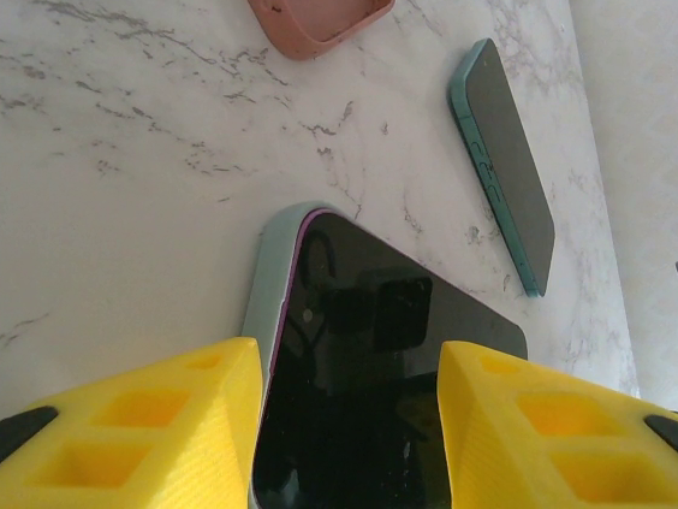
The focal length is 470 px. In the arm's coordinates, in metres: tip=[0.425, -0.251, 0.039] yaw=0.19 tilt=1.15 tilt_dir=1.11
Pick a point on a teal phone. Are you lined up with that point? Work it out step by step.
Teal phone: at (482, 105)
Spot straight below the gripper: (289, 364)
Error right in the image ~ 0.128 m
Error up in the image ~ 0.126 m
Image right, in the arm's axes = (cos(yaw), sin(yaw)) = (cos(0.19), sin(0.19)) = (0.982, 0.189)
Image up, in the arm's axes = (-sin(yaw), cos(yaw)) = (-0.189, 0.982)
Move = error right * image right + error up * image up = 0.128 * (0.982, 0.189) + 0.126 * (-0.189, 0.982) = (0.102, 0.148) m
New position = tip + move = (0.425, -0.251) + (0.102, 0.148) = (0.527, -0.103) m
Length of the move = sqrt(0.102**2 + 0.148**2) = 0.180 m
Lined up (within 0.02 m)? 0.180 >= 0.02, so no
